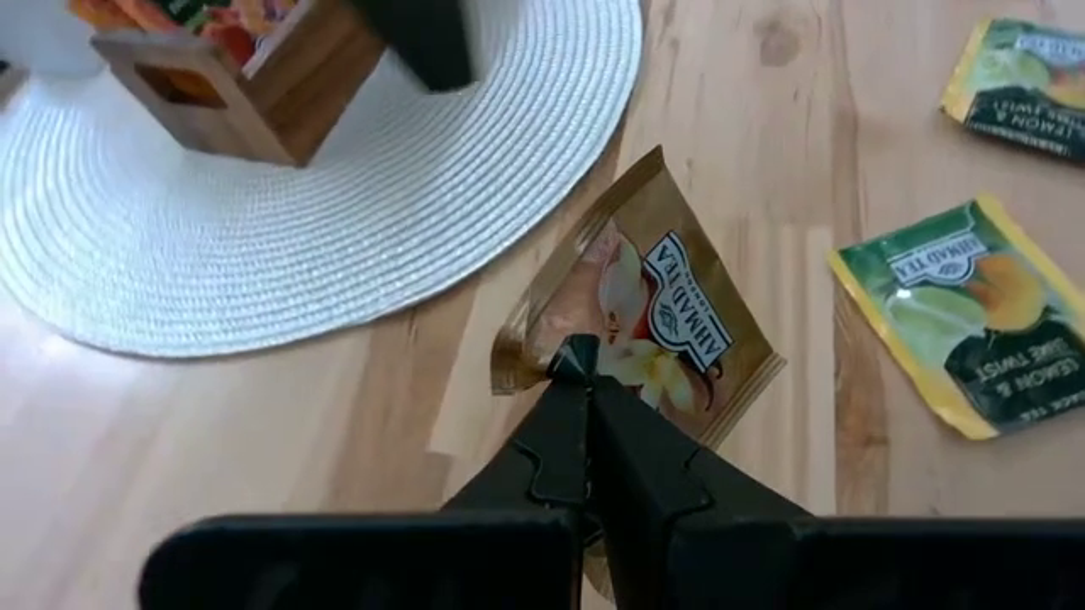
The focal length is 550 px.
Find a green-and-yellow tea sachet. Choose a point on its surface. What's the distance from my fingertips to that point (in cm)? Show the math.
Where the fingertips would meet: at (597, 405), depth ≈ 11.0 cm
Green-and-yellow tea sachet: at (967, 297), depth ≈ 18.4 cm
Forward = object depth − fingertip depth = 18.4 − 11.0 = 7.4 cm
Right of the fingertips ≈ 13.3 cm
Down from the fingertips ≈ -2.3 cm
Distance = √(forward² + right² + down²) = √(7.4² + 13.3² + (-2.3)²) = 15.4 cm
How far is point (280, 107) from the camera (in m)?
0.251
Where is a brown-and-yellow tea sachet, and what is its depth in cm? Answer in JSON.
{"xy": [631, 285], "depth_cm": 11.4}
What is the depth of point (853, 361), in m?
0.184
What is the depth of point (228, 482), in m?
0.195
